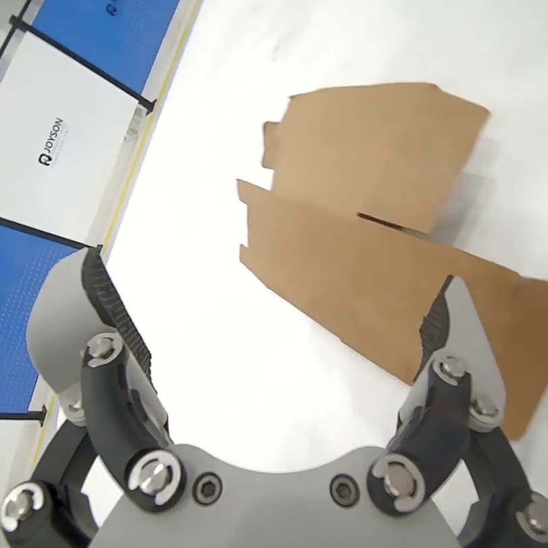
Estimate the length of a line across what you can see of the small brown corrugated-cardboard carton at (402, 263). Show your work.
True size ≈ 14.2 cm
Endpoints: (356, 350), (484, 109)
Size in the image = √((484 − 356)² + (350 − 109)²) = 273 px
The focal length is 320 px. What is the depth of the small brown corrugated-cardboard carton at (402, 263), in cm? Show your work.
Depth = focal length × true size ÷ size in the image = 320 × 14.2 ÷ 273 = 16.6 cm
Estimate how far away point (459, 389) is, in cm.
8.0
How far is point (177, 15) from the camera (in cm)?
299.4
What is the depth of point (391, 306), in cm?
17.1
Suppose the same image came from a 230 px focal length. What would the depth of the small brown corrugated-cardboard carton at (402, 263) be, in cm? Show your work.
Depth = focal length × true size ÷ size in the image = 230 × 14.2 ÷ 273 = 12.0 cm
